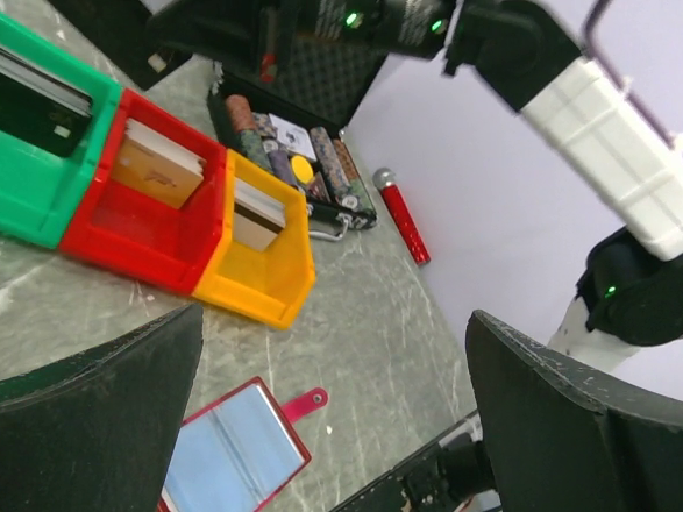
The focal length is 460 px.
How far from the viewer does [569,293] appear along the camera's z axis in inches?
30.86

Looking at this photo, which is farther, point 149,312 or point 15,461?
point 149,312

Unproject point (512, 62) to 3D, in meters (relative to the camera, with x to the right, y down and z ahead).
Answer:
(0.112, -0.126, 0.295)

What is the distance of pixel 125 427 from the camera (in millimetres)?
99

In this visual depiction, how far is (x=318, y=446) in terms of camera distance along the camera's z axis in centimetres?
49.4

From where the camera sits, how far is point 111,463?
94 millimetres

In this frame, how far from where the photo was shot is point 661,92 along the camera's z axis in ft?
2.285

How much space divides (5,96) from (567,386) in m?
0.499

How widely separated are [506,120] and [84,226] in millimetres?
747

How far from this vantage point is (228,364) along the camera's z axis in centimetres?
46.9

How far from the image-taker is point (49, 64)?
427mm

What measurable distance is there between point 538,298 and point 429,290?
203mm

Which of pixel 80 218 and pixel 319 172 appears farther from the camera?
pixel 319 172

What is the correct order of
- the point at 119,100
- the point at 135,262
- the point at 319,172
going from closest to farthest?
the point at 135,262
the point at 119,100
the point at 319,172

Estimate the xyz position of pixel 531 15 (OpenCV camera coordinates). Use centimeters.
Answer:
(12.0, -15.1, 28.4)

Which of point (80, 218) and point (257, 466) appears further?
point (257, 466)

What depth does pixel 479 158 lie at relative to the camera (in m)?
0.888

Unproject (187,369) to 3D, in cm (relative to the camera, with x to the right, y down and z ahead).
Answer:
(-4.6, 3.4, 13.6)

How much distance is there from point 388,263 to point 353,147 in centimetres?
35.9

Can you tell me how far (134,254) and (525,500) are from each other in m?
0.386

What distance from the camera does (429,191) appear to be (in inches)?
37.60

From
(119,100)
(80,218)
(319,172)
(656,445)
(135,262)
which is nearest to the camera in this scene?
(656,445)

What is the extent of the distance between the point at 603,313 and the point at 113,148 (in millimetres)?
457
